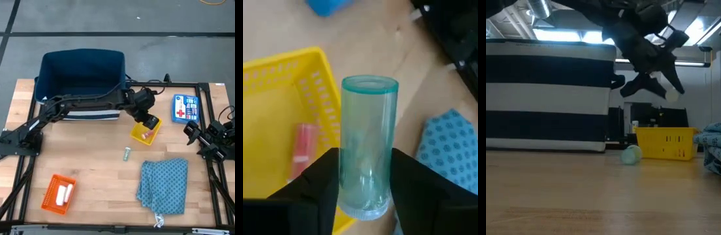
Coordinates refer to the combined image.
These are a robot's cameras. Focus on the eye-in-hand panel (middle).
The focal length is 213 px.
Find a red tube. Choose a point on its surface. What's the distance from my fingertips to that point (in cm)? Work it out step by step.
Where the fingertips would meet: at (361, 157), depth: about 11.0 cm
Red tube: at (303, 150), depth: about 21.1 cm
Ahead = object depth - fingertip depth = 21.1 - 11.0 = 10.1 cm
Right of the fingertips: about -4.8 cm
Down from the fingertips: about 1.1 cm
Distance = sqrt(ahead^2 + right^2 + down^2) = sqrt(10.1^2 + (-4.8)^2 + 1.1^2) = 11.2 cm
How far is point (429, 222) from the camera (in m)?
0.065
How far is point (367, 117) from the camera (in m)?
0.084
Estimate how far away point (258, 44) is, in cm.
22.1
